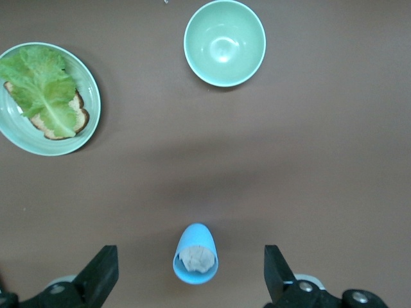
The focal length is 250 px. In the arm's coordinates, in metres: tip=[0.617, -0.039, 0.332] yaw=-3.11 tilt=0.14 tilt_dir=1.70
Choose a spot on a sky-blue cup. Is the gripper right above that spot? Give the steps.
Sky-blue cup: pixel (195, 253)
Where the gripper would land: (199, 149)
Gap right in the image ≈ -0.012 m
Gap up in the image ≈ -0.181 m
Image right, in the arm's axes = (cos(yaw), sin(yaw)) = (cos(-3.11), sin(-3.11)) = (-1.000, -0.032)
Image up, in the arm's axes = (-sin(yaw), cos(yaw)) = (0.032, -1.000)
Move = gap right × image right + gap up × image up = -0.012 × (-1.000, -0.032) + (-0.181) × (0.032, -1.000) = (0.006, 0.181) m
New position = tip + move = (0.617, -0.039) + (0.006, 0.181) = (0.623, 0.142) m
Distance to move = √(0.006² + 0.181²) = 0.181 m
Lined up (within 0.02 m)? 0.181 ≥ 0.02, so no
